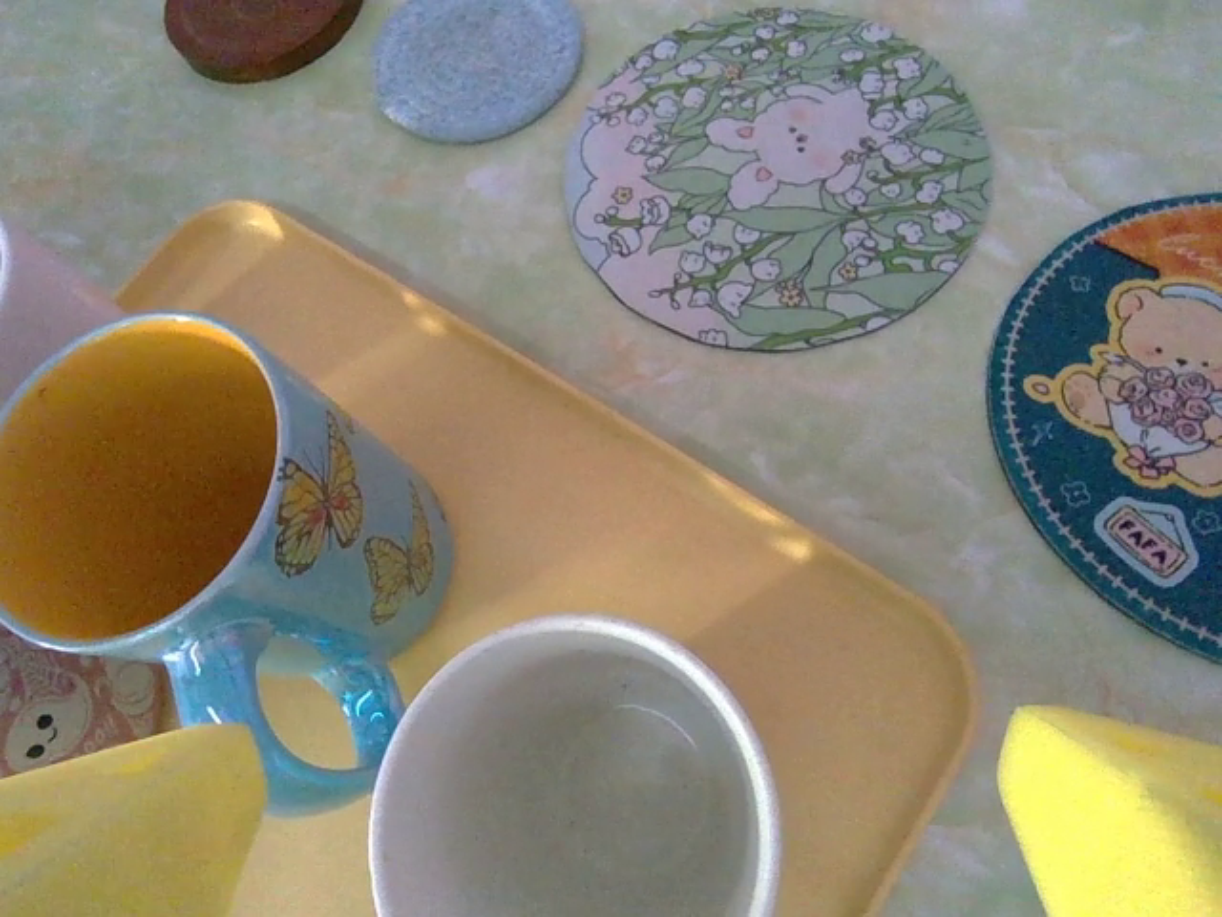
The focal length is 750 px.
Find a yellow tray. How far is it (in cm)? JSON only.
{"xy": [579, 514], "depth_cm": 27.5}
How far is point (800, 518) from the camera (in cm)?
26.6
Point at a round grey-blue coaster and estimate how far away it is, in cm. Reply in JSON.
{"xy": [468, 71], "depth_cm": 35.7}
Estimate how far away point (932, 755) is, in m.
0.228
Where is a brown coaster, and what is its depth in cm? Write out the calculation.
Pixel: (231, 39)
Edge pixels: (172, 42), (337, 42)
Apparent size = 337 - 172 = 165 px
True size: about 8.9 cm
Distance from the camera = focal length * true size / apparent size = 750 * 8.9 / 165 = 40.5 cm
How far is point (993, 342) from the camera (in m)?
0.278
